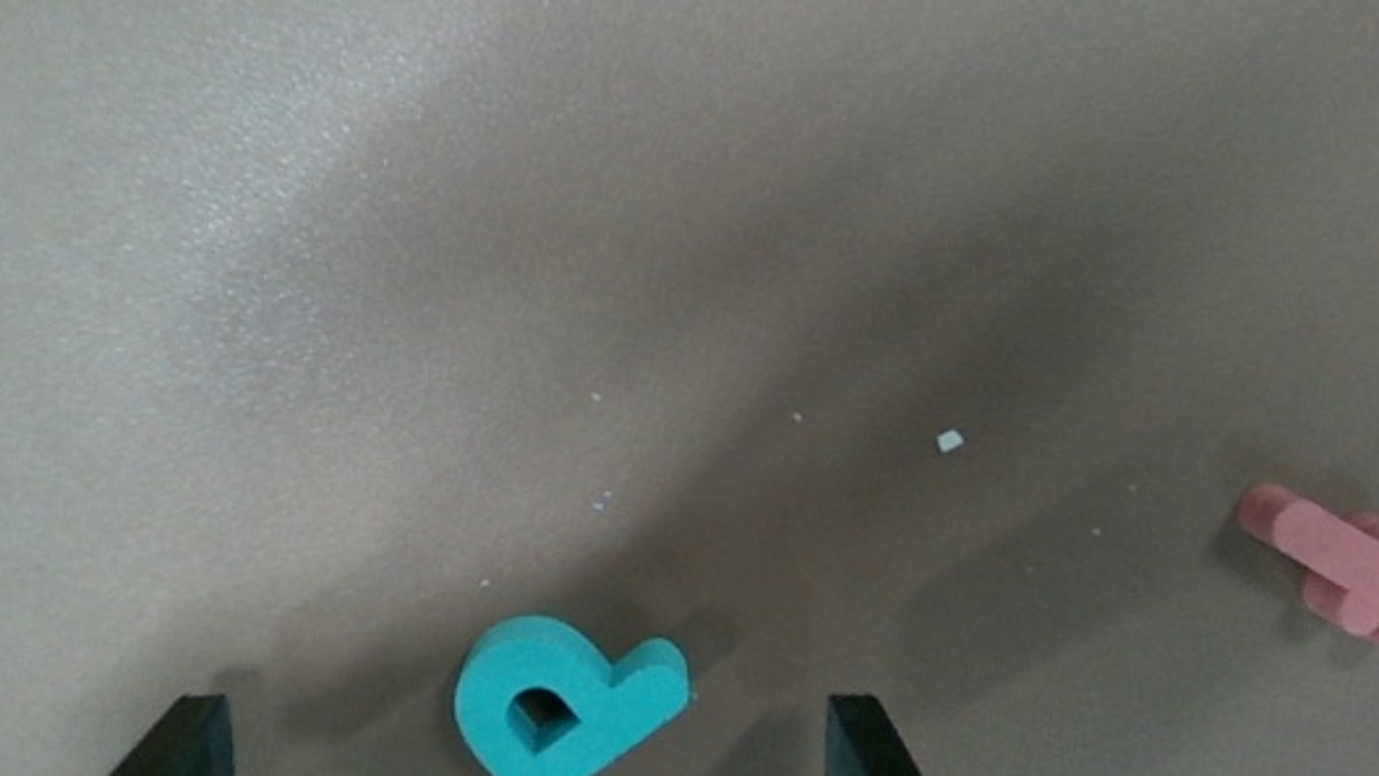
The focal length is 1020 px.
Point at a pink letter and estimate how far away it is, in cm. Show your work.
Location: (1341, 560)
Endpoints: (1314, 610), (1363, 512)
Size in pixels = sqrt((1363 - 1314)^2 + (610 - 512)^2) = 110 px
True size ≈ 1.7 cm
Distance = focal length * true size / size in pixels = 1020 * 1.7 / 110 = 15.8 cm
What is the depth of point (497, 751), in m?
0.15
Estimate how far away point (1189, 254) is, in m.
0.15
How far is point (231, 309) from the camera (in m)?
0.15
